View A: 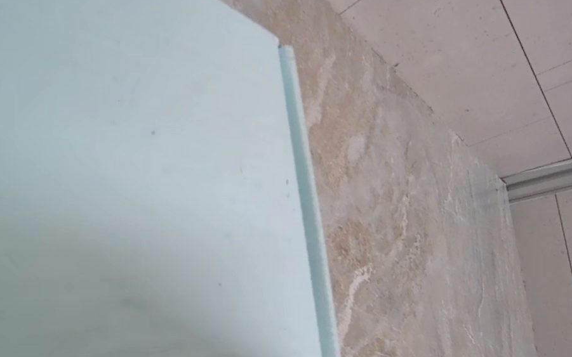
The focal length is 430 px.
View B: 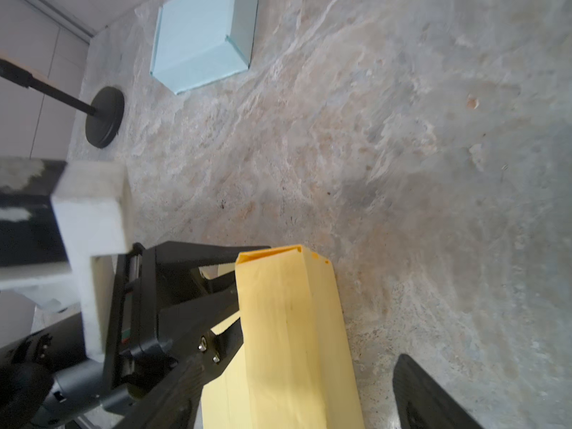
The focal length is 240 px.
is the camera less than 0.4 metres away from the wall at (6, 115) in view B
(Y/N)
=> N.
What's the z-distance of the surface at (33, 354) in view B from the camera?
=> Roughly 0.131 metres.
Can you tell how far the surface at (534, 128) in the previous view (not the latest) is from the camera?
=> Roughly 0.573 metres.
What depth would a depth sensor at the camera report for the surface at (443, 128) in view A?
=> Roughly 0.461 metres.
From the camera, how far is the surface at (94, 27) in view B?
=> Roughly 0.638 metres.
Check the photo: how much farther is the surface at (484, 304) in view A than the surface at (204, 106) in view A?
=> Roughly 0.296 metres.
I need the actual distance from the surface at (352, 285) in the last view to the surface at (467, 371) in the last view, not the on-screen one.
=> Roughly 0.095 metres.
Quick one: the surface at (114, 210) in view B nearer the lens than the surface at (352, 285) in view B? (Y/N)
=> Y.
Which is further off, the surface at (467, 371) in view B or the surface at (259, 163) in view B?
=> The surface at (259, 163) in view B.
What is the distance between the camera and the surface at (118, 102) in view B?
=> Roughly 0.480 metres.
